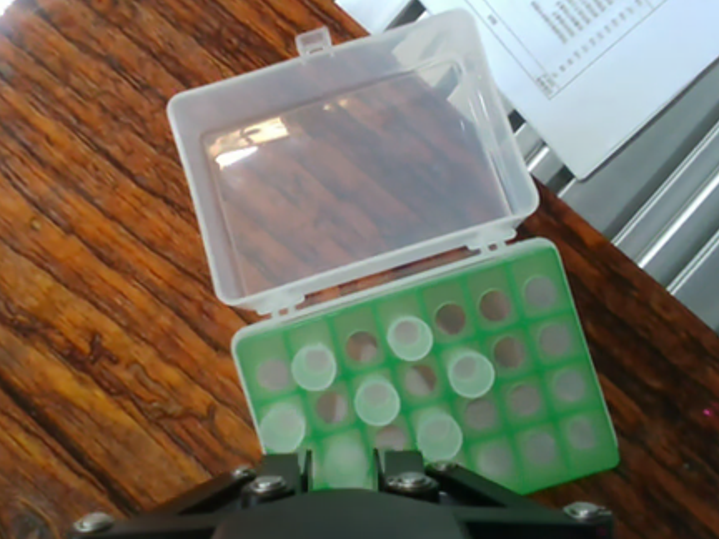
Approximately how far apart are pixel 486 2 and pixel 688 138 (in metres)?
0.13

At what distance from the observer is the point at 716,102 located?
0.41 metres

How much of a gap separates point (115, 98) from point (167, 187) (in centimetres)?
5.4

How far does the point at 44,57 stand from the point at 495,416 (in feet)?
0.99

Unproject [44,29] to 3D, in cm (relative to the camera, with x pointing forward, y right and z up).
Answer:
(39.8, -16.8, 12.8)

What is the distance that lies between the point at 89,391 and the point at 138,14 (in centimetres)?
20.4

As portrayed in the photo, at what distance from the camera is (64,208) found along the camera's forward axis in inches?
15.83

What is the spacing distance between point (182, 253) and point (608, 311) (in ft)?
0.76

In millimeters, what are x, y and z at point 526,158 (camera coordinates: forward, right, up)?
(407, 91, 60)

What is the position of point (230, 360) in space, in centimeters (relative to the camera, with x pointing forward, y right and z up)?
(40.7, -7.0, -4.9)

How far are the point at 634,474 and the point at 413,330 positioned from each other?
218 mm

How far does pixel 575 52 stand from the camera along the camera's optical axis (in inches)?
15.83

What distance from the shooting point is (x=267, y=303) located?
286 mm

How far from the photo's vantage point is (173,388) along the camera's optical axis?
1.335 feet

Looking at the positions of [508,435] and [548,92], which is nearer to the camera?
[508,435]

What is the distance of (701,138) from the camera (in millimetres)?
409

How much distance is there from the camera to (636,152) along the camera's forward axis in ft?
1.34

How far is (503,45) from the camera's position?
40.1 cm

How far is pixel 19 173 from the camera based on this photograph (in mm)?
401

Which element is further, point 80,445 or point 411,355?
point 80,445
